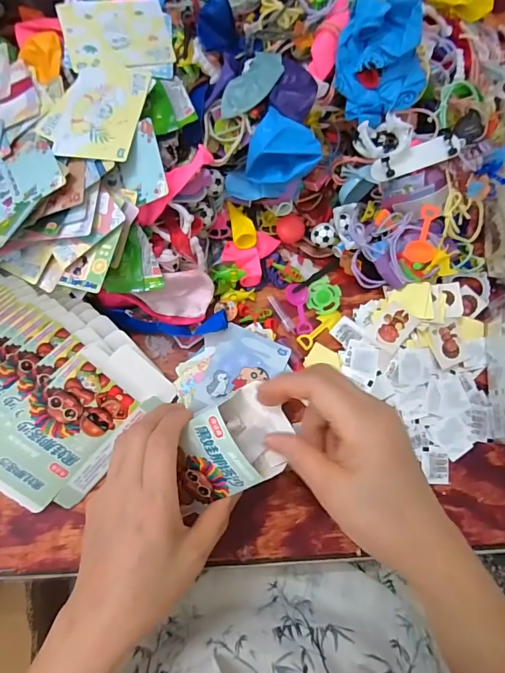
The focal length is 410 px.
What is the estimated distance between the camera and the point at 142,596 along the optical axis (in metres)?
0.242

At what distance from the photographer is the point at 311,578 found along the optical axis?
1.267 ft

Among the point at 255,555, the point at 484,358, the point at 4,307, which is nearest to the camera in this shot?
the point at 4,307

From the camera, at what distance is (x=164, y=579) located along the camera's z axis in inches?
9.83

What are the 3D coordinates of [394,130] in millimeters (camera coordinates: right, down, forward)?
(119, -173, 356)

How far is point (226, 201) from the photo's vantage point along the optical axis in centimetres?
38.3

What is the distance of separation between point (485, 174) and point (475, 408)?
21.0cm

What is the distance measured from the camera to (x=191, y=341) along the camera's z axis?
37.1 centimetres

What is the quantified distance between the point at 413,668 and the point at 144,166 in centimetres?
46.2

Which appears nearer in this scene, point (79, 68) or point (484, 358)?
point (79, 68)

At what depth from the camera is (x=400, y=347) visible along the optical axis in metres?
0.373

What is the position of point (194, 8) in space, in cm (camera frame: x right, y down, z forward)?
(-5.0, -27.9, 35.5)

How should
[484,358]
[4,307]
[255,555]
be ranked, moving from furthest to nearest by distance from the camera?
1. [484,358]
2. [255,555]
3. [4,307]

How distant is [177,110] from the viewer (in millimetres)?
340

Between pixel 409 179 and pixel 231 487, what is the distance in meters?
0.302

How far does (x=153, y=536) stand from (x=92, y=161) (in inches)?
10.69

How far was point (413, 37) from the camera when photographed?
0.330 m

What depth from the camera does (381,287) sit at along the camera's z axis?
1.286 ft

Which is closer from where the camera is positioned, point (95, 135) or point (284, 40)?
point (95, 135)

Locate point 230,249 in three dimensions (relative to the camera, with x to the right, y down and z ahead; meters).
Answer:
(-0.020, -0.078, 0.373)

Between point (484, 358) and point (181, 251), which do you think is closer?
point (181, 251)

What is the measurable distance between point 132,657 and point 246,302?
1.052 feet

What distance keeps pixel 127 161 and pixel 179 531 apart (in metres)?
0.275
